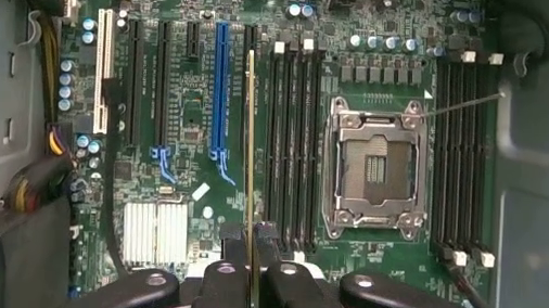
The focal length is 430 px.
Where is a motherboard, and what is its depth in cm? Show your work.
Pixel: (350, 53)
Edges: (61, 123), (492, 129)
Span in the image = √((492 − 61)² + (129 − 123)²) = 431 px
Physical span ≈ 31.4 cm
Depth = focal length × physical span ÷ span in the image = 430 × 31.4 ÷ 431 = 31.3 cm
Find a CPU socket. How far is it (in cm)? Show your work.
Pixel: (374, 162)
Edges: (373, 228), (376, 112)
Span in the image = √((376 − 373)² + (228 − 112)²) = 116 px
Physical span ≈ 8.4 cm
Depth = focal length × physical span ÷ span in the image = 430 × 8.4 ÷ 116 = 31.1 cm
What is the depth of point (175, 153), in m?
0.31
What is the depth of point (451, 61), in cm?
29.7
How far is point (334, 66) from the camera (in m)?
0.31
